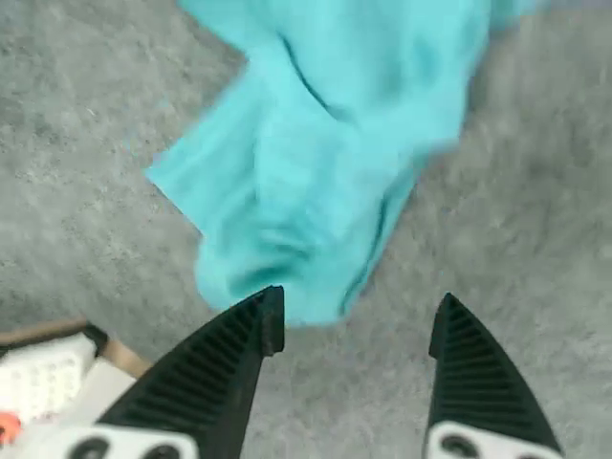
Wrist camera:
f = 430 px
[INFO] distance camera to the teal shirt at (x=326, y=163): 220 mm
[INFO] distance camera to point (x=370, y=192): 227 mm
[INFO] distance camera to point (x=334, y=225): 232 mm
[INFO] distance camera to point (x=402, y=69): 204 mm
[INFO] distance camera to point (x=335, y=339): 261 mm
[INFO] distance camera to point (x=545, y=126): 218 mm
